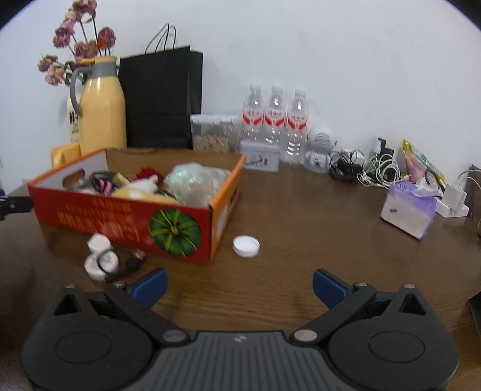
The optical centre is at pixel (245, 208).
Q: What are the coordinates, in cm, of the tissue pack in a camera-centered frame with axes x right, y down, z forward?
A: (29.5, -1.1, 32.0)
Q: xyz of the small white robot speaker relative to the camera, in cm, axes x right, y down, z forward.
A: (22.0, -21.0, 56.1)
